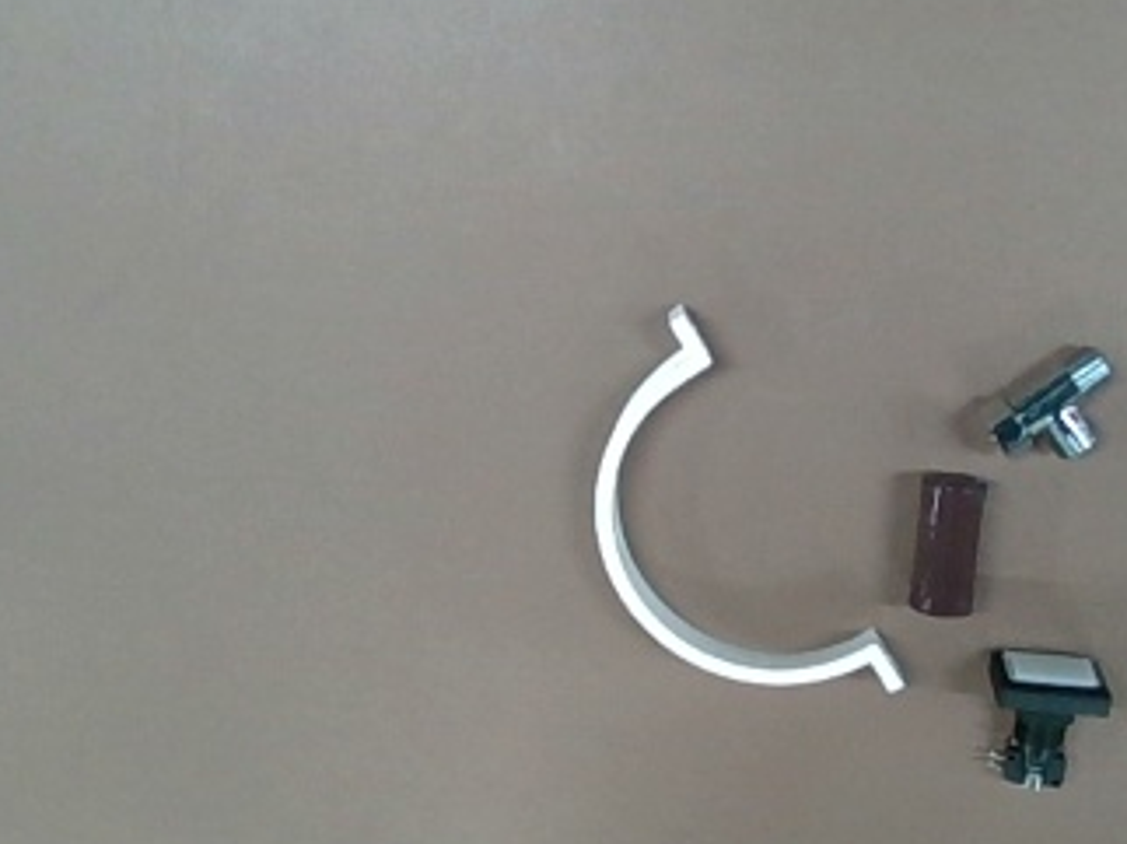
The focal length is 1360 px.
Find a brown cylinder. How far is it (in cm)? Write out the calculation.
Pixel: (946, 548)
Edge pixels: (940, 615), (954, 472)
Span in the image = sqrt((954 - 940)**2 + (615 - 472)**2) = 144 px
True span ~ 6.5 cm
Distance from the camera = focal length * true span / span in the image = 1360 * 6.5 / 144 = 61.4 cm
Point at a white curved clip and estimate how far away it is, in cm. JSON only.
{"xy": [852, 653], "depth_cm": 61.8}
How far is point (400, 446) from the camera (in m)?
0.627
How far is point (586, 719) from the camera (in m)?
0.651
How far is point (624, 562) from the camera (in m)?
0.620
